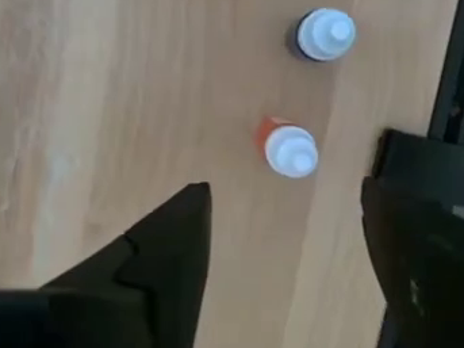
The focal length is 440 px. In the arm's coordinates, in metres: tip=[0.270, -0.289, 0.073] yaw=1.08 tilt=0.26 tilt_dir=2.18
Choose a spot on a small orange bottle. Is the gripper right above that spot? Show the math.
Small orange bottle: pixel (286, 144)
Going straight down, the gripper lands at: (248, 141)
Gap right in the picture ≈ 0.009 m
Gap up in the picture ≈ 0.005 m
Picture right, in the arm's axes = (cos(yaw), sin(yaw)) = (cos(1.08), sin(1.08)) = (0.471, 0.882)
Picture up, in the arm's axes = (-sin(yaw), cos(yaw)) = (-0.882, 0.471)
Move = gap right · picture right + gap up · picture up = 0.009 · (0.471, 0.882) + 0.005 · (-0.882, 0.471) = (0.000, 0.010) m
New position = tip + move = (0.270, -0.289) + (0.000, 0.010) = (0.270, -0.279) m
Length of the move = √(0.000² + 0.010²) = 0.010 m
Lined up (within 0.02 m)? 0.010 < 0.02, so yes
